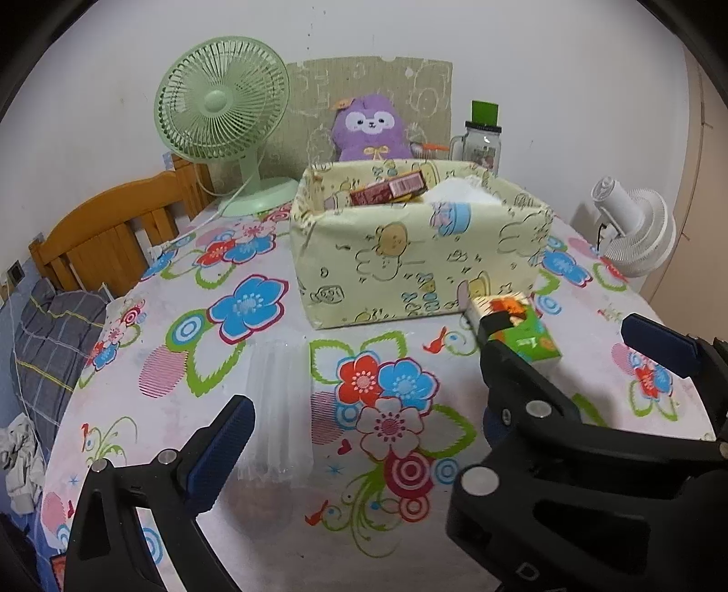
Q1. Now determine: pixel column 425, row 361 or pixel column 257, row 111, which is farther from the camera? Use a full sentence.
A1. Comparing pixel column 425, row 361 with pixel column 257, row 111, the object at greater depth is pixel column 257, row 111.

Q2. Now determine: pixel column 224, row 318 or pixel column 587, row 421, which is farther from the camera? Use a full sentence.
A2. Comparing pixel column 224, row 318 with pixel column 587, row 421, the object at greater depth is pixel column 224, row 318.

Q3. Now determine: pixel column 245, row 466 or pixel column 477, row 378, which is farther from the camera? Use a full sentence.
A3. Comparing pixel column 245, row 466 with pixel column 477, row 378, the object at greater depth is pixel column 477, row 378.

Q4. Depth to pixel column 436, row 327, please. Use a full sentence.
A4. From the viewpoint of this photo, pixel column 436, row 327 is 22.5cm away.

